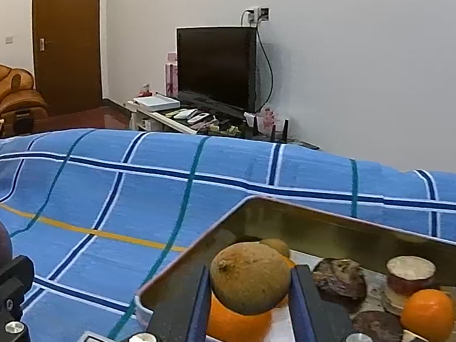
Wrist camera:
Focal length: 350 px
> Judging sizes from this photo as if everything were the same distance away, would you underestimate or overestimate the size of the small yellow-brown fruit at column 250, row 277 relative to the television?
overestimate
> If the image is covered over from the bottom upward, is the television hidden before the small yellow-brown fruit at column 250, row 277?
no
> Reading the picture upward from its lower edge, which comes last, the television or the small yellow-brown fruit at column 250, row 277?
the television
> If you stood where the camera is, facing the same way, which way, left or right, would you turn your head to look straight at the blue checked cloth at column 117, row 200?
left
